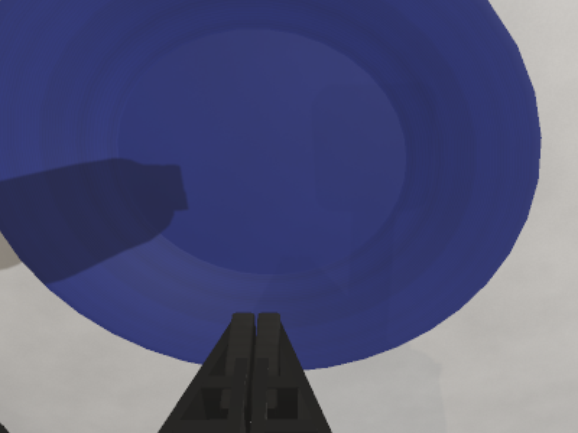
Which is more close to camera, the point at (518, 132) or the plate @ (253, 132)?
the point at (518, 132)
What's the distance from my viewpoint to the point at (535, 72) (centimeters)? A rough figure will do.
17 cm
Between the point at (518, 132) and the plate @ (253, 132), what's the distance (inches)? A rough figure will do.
3 in
